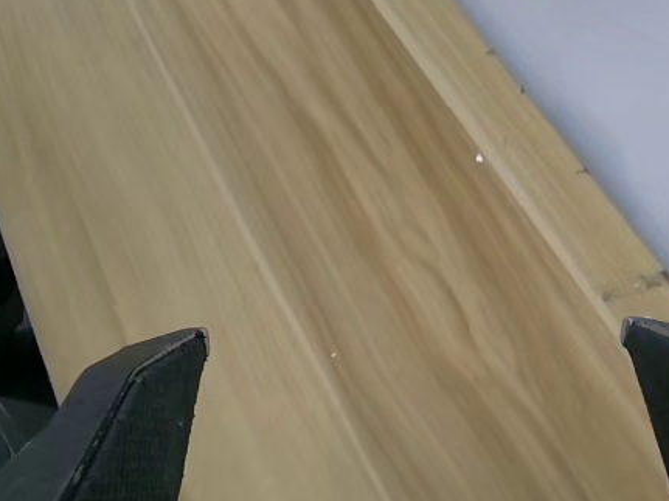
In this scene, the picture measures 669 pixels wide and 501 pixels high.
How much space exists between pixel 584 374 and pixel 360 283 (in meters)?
0.117

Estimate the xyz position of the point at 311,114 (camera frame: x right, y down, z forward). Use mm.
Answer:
(-13, -75, 338)

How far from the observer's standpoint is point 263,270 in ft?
0.945

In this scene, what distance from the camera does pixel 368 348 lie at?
0.275m

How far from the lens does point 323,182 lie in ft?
1.038

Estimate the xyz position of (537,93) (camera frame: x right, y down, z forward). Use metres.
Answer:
(0.142, -0.109, 0.418)

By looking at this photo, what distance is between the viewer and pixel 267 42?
0.360 metres

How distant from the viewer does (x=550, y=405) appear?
10.72 inches

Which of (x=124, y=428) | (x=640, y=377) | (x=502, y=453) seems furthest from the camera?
(x=502, y=453)

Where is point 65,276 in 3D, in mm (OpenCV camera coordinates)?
(-121, 12, 278)

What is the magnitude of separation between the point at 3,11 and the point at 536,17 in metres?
0.323

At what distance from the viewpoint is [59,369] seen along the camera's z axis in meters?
0.258

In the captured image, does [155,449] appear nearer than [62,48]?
Yes

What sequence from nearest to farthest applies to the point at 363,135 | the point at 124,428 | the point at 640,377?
the point at 124,428, the point at 640,377, the point at 363,135

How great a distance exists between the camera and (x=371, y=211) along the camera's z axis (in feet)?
1.021

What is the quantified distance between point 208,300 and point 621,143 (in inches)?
10.58

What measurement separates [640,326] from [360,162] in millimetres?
240

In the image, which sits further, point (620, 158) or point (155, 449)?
point (620, 158)

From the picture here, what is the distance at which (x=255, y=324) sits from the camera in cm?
27.5

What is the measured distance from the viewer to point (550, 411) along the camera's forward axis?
271mm

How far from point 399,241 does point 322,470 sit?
0.118m

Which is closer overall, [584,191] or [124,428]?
[124,428]

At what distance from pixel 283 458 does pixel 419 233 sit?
0.130 metres
